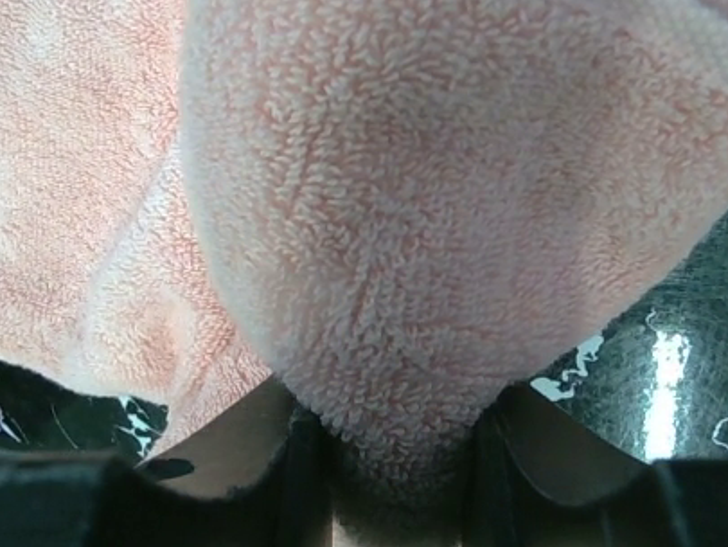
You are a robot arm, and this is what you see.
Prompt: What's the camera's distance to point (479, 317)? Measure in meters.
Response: 0.095 m

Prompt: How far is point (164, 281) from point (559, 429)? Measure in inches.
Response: 4.7 in

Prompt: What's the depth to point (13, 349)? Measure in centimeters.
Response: 21.7 cm

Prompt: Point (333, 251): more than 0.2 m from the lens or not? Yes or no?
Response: no

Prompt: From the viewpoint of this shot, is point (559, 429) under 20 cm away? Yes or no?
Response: yes

